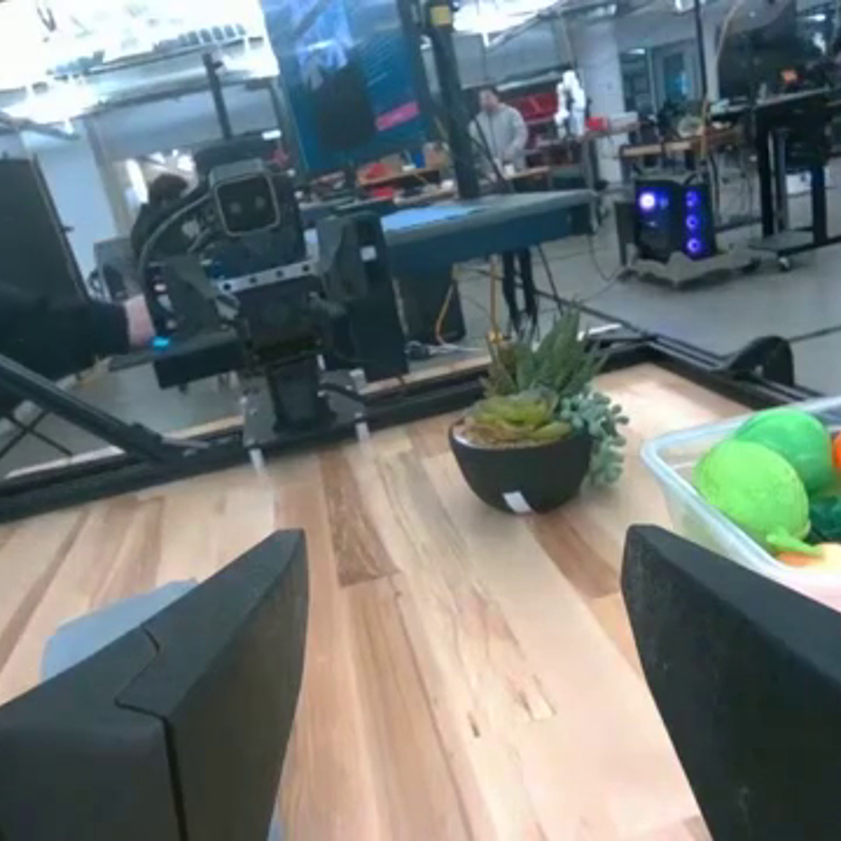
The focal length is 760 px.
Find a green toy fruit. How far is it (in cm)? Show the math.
Position in the image: (748, 482)
Opposite edges: (709, 451), (807, 529)
Apparent size = √((807 − 709)² + (529 − 451)²) = 125 px
Actual size ≈ 6.0 cm
Depth = focal length × actual size / apparent size = 760 × 6.0 / 125 = 36.5 cm
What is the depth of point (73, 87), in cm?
445.3
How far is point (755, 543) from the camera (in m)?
0.318
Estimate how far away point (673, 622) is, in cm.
8.9
